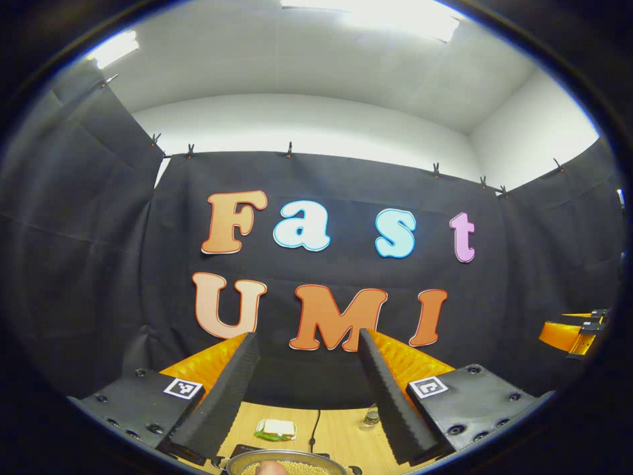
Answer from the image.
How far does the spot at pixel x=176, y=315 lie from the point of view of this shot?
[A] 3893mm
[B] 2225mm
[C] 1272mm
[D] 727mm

[D]

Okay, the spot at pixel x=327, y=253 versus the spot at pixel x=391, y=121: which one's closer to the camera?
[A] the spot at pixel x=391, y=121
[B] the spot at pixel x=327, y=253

[B]

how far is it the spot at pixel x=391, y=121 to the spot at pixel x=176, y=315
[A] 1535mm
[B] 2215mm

[B]

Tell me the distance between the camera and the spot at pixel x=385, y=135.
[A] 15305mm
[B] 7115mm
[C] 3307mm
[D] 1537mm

[D]

